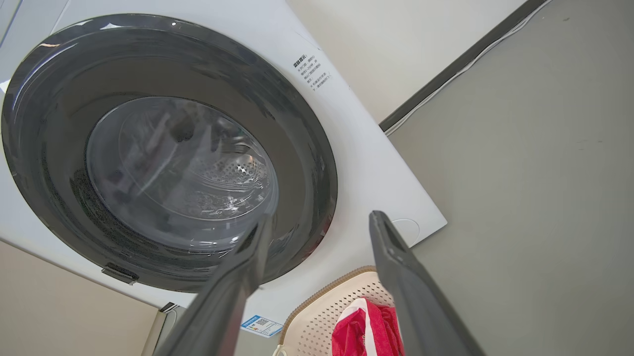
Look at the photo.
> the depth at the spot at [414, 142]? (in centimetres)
78.0
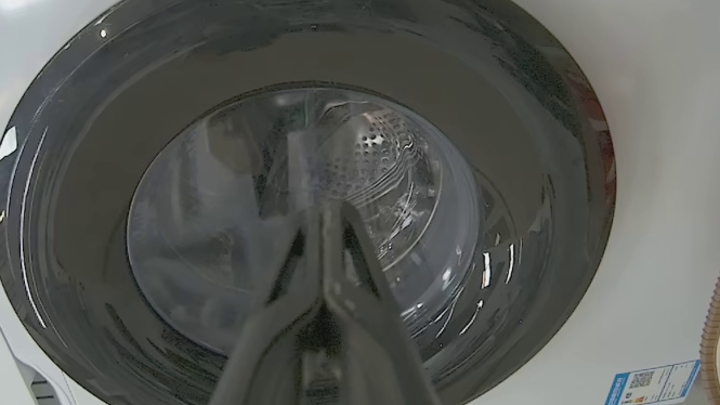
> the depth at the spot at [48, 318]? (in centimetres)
41.1
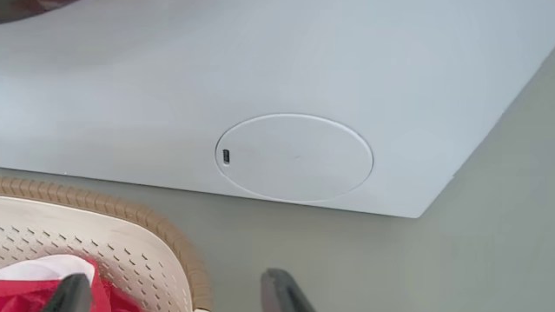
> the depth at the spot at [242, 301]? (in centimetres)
33.5
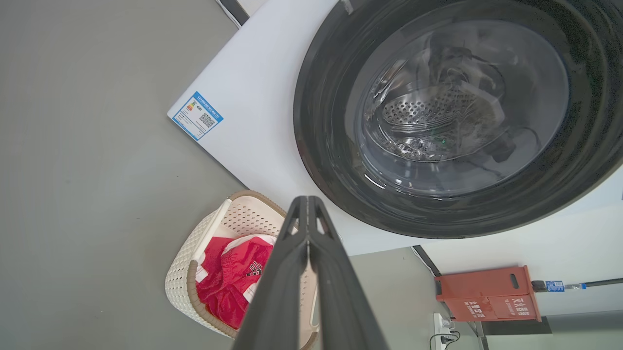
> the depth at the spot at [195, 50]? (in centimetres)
66.5
